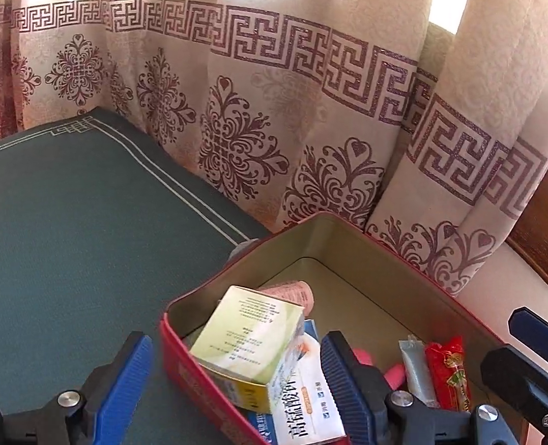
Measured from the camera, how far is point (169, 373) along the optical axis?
176mm

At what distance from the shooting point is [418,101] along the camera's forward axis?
19.7cm

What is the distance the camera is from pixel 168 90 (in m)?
0.36

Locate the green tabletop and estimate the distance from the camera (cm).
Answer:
(53, 222), 25.4 cm

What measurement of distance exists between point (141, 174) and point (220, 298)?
0.22 metres

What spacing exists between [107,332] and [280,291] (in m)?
0.13

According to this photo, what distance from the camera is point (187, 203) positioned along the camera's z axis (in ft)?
1.08

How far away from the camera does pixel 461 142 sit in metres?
0.17

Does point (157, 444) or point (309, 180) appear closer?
point (157, 444)

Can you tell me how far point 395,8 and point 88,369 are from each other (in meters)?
0.30

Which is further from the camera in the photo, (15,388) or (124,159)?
(124,159)

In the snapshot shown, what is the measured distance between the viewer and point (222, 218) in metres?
0.32

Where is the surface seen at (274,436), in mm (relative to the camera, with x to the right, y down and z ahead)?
(4, 117, 143)

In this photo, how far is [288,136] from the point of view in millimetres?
289

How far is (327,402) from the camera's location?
0.520 ft

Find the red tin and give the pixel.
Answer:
(226,425)

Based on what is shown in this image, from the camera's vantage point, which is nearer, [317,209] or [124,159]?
[317,209]

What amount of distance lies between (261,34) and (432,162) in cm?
16.7

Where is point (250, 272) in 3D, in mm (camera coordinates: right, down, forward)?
(-17, 36, 225)
